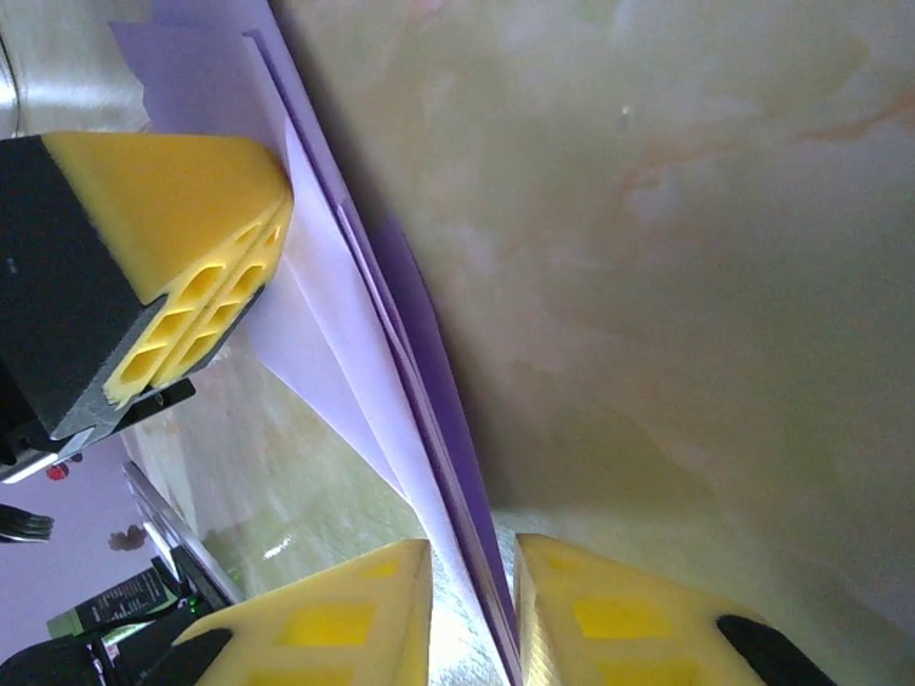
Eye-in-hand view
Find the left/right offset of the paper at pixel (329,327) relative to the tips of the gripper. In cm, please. 3.2 left
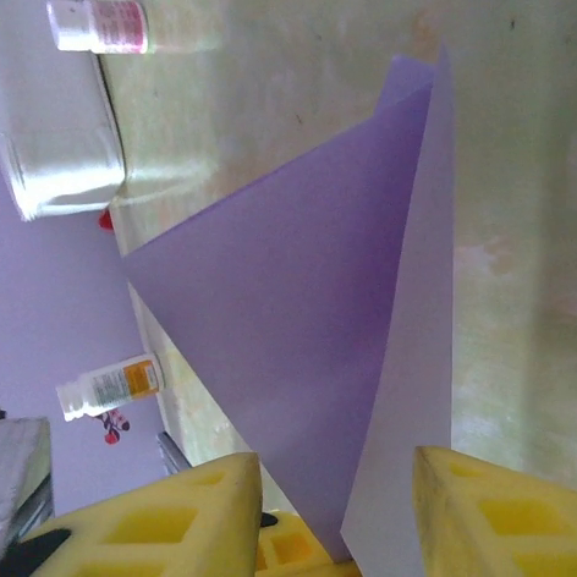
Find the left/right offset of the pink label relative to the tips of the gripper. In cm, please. 12.8 left
